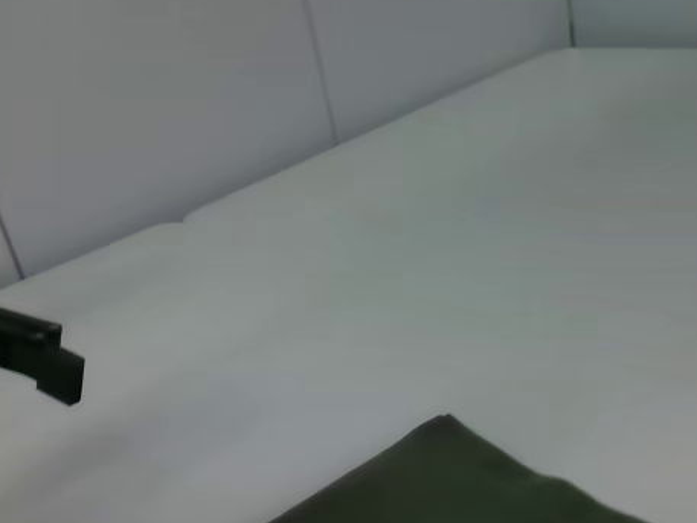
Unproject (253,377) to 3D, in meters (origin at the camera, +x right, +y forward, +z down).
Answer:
(-0.060, 0.583, 0.074)

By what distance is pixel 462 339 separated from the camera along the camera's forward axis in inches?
22.66

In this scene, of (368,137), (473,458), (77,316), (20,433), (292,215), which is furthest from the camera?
(368,137)

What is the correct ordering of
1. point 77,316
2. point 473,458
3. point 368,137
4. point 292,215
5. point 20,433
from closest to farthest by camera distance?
point 473,458 < point 20,433 < point 77,316 < point 292,215 < point 368,137

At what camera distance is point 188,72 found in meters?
0.915

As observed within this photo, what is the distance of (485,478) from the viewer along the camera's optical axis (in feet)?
1.455

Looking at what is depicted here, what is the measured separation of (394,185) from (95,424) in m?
0.408

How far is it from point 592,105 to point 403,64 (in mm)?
227

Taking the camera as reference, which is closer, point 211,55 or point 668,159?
point 668,159

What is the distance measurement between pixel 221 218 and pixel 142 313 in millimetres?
195

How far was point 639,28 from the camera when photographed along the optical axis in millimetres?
1125

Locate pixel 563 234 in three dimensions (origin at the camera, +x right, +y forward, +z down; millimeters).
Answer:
(158, 689, -20)

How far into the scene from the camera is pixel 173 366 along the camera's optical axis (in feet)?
2.067

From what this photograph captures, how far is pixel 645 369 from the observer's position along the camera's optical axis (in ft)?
1.655

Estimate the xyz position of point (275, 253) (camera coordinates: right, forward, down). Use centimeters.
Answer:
(-6.2, 77.9, -0.6)

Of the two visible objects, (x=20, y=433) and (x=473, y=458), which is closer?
(x=473, y=458)

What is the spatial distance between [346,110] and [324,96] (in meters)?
0.037

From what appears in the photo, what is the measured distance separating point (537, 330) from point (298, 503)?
0.195m

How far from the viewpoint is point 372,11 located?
1032 millimetres

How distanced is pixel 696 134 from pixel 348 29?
387 millimetres

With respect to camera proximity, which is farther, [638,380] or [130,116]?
[130,116]

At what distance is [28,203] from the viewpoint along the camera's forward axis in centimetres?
85.3

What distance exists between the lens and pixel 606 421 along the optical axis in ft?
1.533
